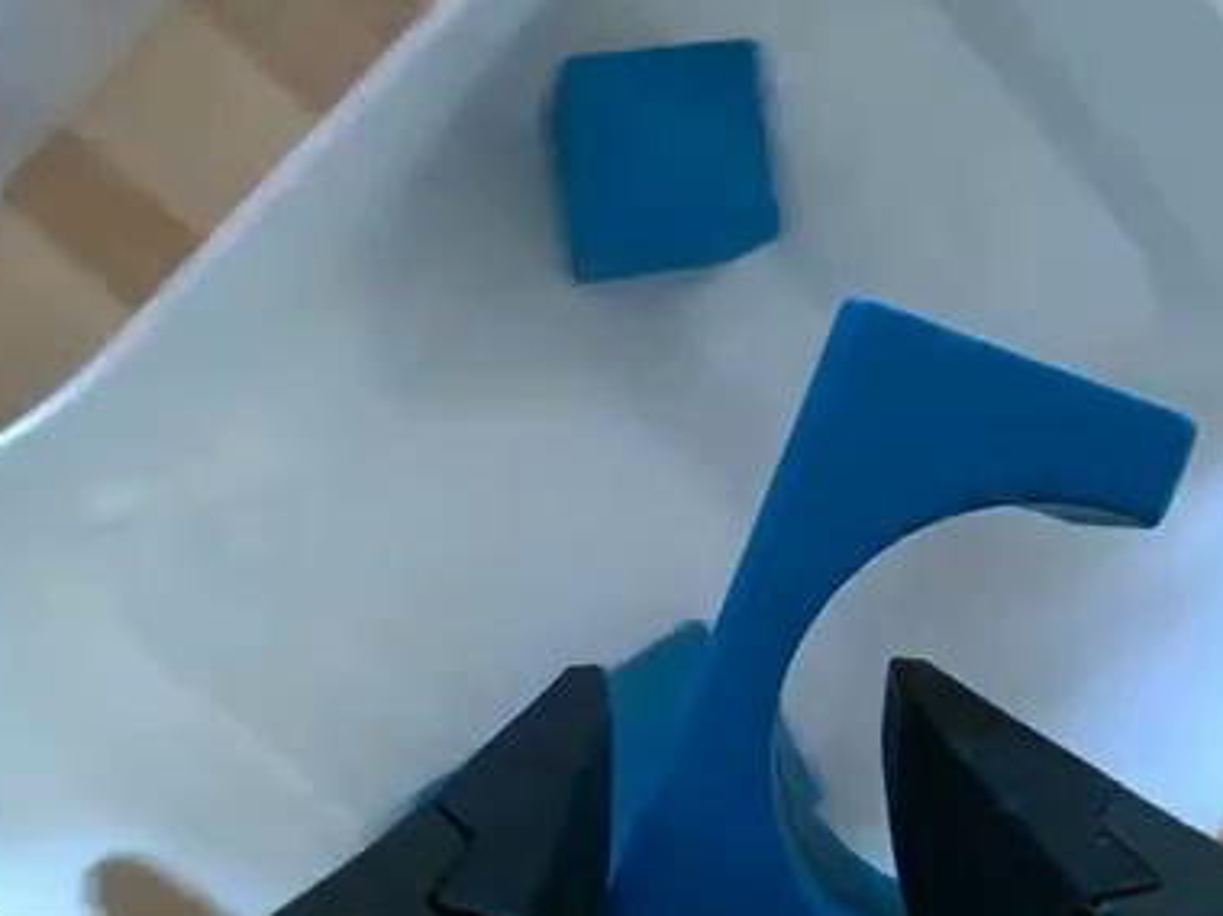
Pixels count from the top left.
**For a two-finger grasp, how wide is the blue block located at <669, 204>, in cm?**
3.2 centimetres, roughly.

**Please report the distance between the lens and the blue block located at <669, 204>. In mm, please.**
About 158 millimetres.

